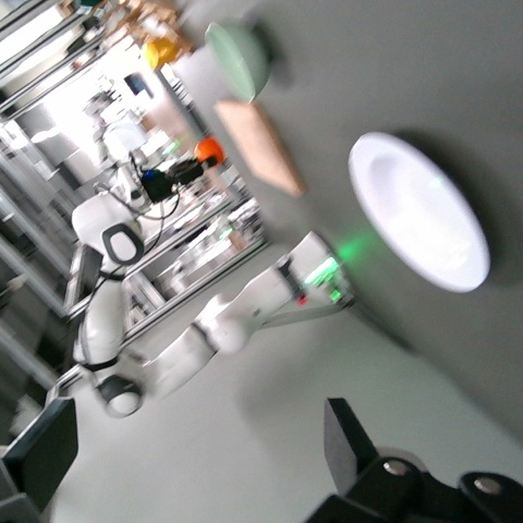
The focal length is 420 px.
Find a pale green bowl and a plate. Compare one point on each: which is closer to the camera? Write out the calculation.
Pale green bowl: pixel (240, 51), depth ~ 63.3 cm
Plate: pixel (414, 206), depth ~ 53.9 cm
Comparison: 53.9 < 63.3
Closer to the camera: plate
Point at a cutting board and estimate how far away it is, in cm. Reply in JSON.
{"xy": [252, 131], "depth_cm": 101.1}
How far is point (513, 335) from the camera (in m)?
0.531
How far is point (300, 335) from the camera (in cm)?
123.9
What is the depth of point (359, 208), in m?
0.750
